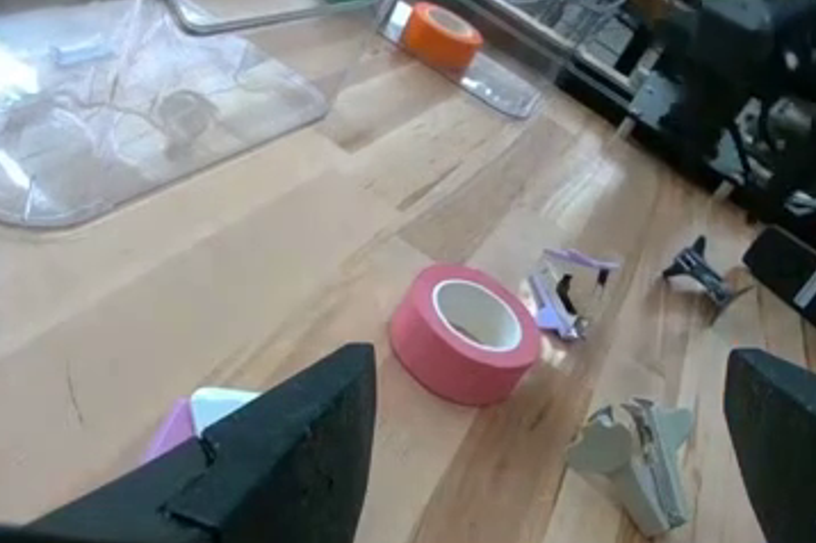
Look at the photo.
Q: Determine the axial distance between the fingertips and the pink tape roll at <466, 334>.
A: around 19.9 cm
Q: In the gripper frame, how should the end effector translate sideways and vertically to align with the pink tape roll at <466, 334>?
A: 2.1 cm to the left; 8.4 cm down
